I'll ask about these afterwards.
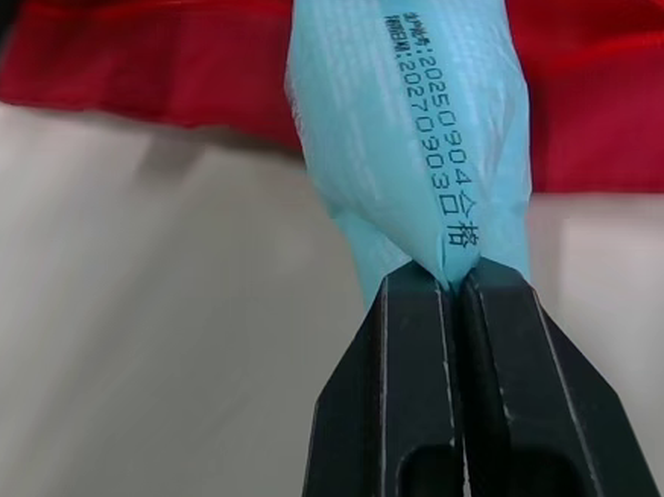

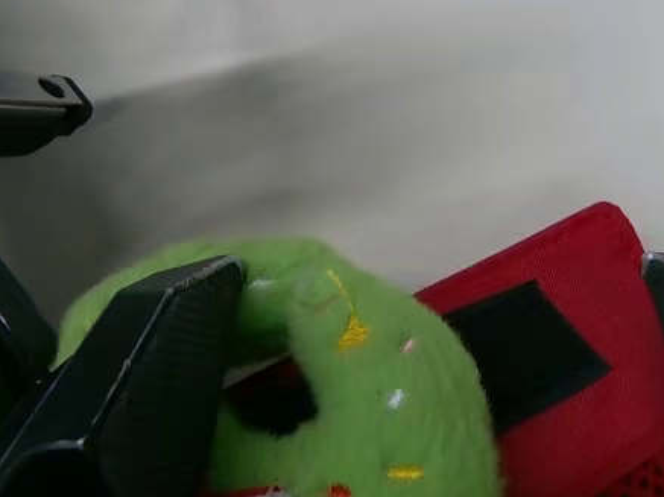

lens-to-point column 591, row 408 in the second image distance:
4.0 in
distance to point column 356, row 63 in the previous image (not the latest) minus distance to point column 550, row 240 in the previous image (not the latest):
-1.1 in
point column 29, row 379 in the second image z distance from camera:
3.4 in
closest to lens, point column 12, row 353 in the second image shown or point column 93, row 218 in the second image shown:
Point column 12, row 353 in the second image shown
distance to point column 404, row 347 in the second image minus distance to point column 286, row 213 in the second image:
-2.3 in
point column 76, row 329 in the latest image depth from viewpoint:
3.5 in
